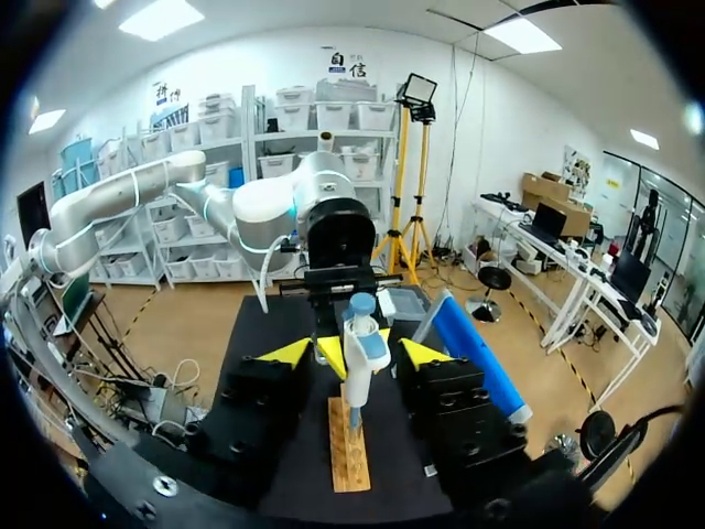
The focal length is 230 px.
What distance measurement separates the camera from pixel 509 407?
8.55 inches

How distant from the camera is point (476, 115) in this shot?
2.097 metres

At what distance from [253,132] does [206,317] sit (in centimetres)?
158.1

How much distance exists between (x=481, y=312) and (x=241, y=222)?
2040mm

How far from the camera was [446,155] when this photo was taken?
2298 mm

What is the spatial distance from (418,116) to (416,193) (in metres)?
0.890

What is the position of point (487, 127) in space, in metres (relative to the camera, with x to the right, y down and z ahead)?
(1.584, -1.590, 2.176)

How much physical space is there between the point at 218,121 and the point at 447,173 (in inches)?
94.07

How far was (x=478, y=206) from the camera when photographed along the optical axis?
218.2cm

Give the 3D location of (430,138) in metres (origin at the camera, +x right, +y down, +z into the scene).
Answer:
(0.784, -1.288, 2.182)

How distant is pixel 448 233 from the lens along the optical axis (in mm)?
2798

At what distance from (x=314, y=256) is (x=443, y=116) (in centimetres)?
259.0

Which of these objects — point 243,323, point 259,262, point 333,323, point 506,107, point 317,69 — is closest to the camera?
point 333,323

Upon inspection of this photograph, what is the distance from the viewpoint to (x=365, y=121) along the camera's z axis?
1.578 meters

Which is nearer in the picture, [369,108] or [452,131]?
[369,108]

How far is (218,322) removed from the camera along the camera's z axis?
1647mm

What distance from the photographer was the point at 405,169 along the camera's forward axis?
2290 mm

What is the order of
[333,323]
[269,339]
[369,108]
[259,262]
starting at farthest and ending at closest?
[369,108], [269,339], [259,262], [333,323]

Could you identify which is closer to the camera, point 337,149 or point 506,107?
point 337,149

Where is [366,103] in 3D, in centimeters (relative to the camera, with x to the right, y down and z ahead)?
(6.8, -117.2, 147.9)

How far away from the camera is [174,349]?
130.7 centimetres

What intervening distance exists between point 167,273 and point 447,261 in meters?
3.218

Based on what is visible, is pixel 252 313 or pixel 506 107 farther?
pixel 506 107
